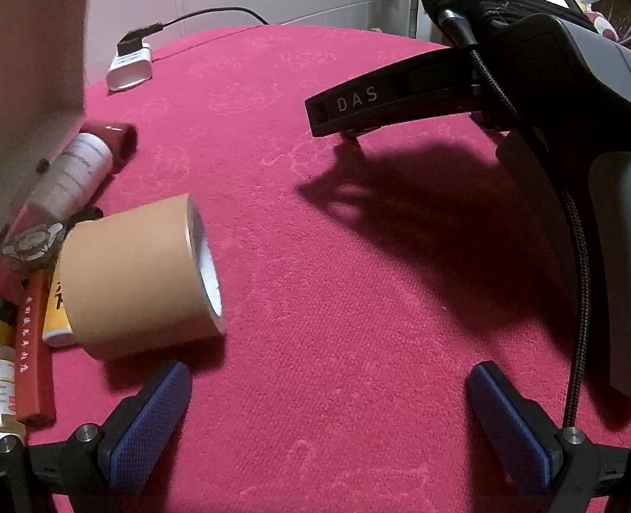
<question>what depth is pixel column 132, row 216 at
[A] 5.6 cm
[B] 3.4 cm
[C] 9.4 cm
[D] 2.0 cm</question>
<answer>[C]</answer>
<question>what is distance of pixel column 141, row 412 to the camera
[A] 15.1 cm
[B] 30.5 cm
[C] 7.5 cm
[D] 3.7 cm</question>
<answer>[C]</answer>
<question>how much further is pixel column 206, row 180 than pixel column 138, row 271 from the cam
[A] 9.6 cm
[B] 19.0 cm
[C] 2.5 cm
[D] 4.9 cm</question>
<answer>[A]</answer>
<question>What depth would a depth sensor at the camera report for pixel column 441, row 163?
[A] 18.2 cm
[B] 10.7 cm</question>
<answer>[A]</answer>
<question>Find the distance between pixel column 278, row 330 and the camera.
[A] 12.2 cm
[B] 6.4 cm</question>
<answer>[A]</answer>
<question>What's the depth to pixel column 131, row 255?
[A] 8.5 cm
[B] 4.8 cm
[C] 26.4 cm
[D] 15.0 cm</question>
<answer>[A]</answer>
